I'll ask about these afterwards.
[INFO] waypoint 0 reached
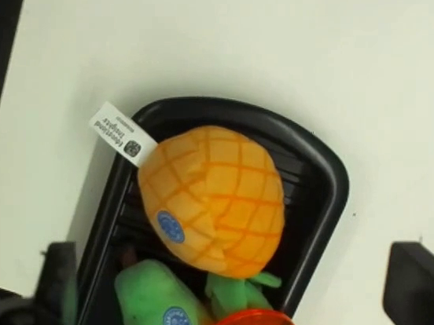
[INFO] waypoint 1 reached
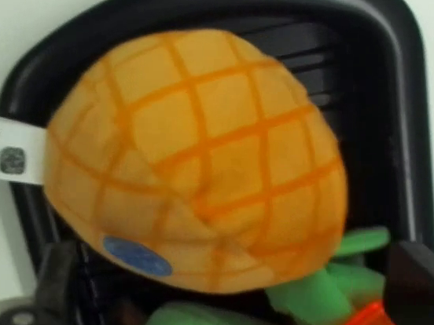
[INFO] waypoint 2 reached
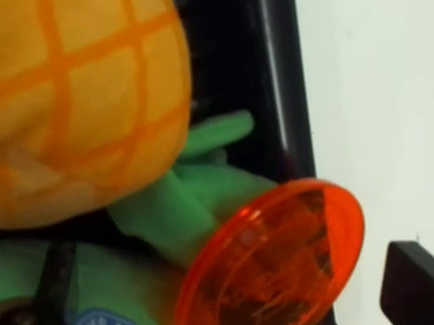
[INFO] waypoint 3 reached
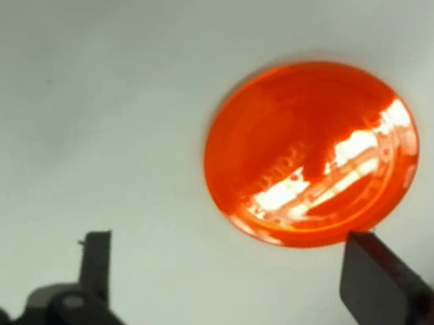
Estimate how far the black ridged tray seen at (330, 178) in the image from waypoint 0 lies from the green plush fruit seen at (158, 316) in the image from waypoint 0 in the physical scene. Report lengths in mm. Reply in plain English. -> The black ridged tray seen at (330, 178) in the image from waypoint 0 lies at a distance from the green plush fruit seen at (158, 316) in the image from waypoint 0 of about 143 millimetres.
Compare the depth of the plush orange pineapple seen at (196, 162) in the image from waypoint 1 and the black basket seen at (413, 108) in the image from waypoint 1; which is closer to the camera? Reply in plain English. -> From the camera's viewpoint, the closer of the plush orange pineapple seen at (196, 162) in the image from waypoint 1 and the black basket seen at (413, 108) in the image from waypoint 1 is the plush orange pineapple.
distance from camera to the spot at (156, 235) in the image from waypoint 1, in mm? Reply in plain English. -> The spot at (156, 235) in the image from waypoint 1 lies at roughly 157 millimetres from the camera.
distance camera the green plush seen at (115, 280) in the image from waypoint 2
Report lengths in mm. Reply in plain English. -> In camera coordinates, the green plush seen at (115, 280) in the image from waypoint 2 has a depth of 164 millimetres.
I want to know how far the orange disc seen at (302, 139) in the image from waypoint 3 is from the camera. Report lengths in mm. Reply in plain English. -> By my estimate, the orange disc seen at (302, 139) in the image from waypoint 3 is 201 millimetres from the camera.
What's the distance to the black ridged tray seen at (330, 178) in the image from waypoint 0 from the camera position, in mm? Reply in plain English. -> The estimated depth of the black ridged tray seen at (330, 178) in the image from waypoint 0 from the camera is 390 millimetres.
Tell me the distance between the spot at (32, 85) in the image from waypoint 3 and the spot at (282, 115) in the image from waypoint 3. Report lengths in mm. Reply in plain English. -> Measured in 3D, the distance from the spot at (32, 85) in the image from waypoint 3 to the spot at (282, 115) in the image from waypoint 3 is 83 millimetres.
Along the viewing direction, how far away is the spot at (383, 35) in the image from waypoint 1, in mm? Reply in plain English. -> The distance from the camera to the spot at (383, 35) in the image from waypoint 1 comes out to 209 millimetres.
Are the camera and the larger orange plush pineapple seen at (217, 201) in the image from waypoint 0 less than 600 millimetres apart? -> yes
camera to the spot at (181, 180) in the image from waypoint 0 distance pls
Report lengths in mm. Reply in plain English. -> Along the camera's viewing axis, the spot at (181, 180) in the image from waypoint 0 is 325 millimetres out.
